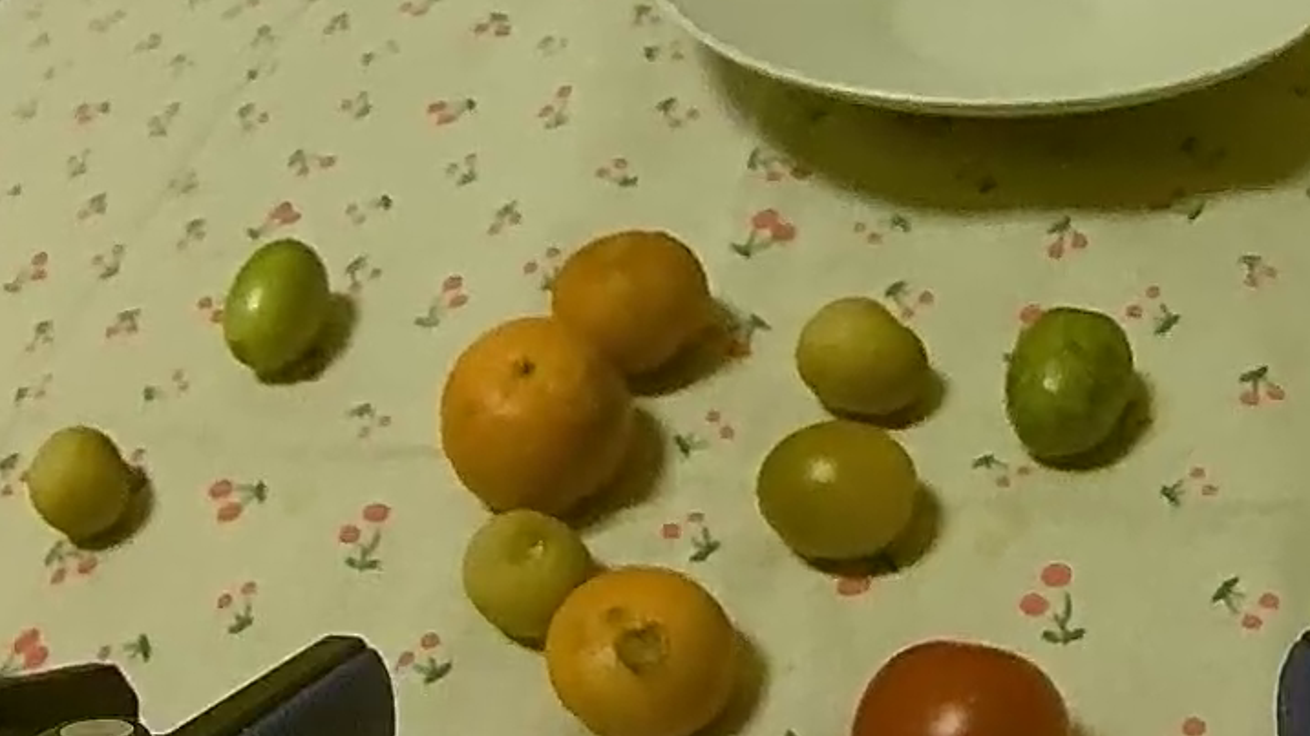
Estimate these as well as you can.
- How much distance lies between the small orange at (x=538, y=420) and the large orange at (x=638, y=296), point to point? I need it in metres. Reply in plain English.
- Going straight from the small orange at (x=538, y=420) to the large orange at (x=638, y=296) covers 0.044 metres.
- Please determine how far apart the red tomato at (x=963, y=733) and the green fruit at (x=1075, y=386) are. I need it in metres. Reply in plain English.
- The green fruit at (x=1075, y=386) lies at a distance from the red tomato at (x=963, y=733) of about 0.090 metres.
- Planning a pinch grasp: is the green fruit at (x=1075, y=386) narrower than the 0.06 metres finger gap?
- Yes
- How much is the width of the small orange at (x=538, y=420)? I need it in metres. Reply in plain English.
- The physical width of the small orange at (x=538, y=420) comes out to 0.040 metres.
